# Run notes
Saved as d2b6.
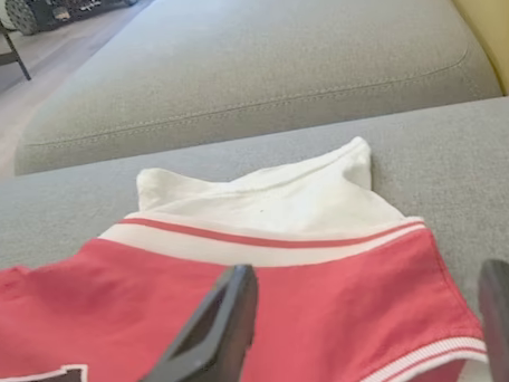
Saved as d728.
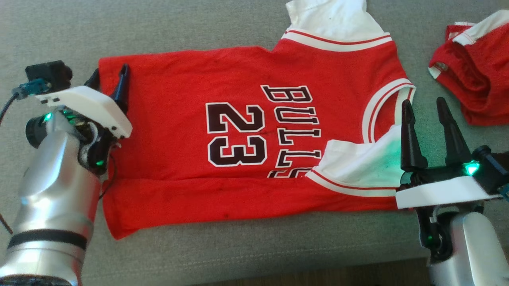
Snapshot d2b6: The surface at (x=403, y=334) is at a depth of 19 cm.
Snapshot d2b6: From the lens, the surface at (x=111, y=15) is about 326 cm away.
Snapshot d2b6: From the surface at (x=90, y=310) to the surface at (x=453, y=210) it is 17 cm.
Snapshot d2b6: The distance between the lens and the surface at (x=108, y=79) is 70 cm.
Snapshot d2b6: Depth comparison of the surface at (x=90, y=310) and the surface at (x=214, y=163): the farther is the surface at (x=214, y=163).
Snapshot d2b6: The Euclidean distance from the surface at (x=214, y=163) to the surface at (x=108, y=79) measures 37 cm.
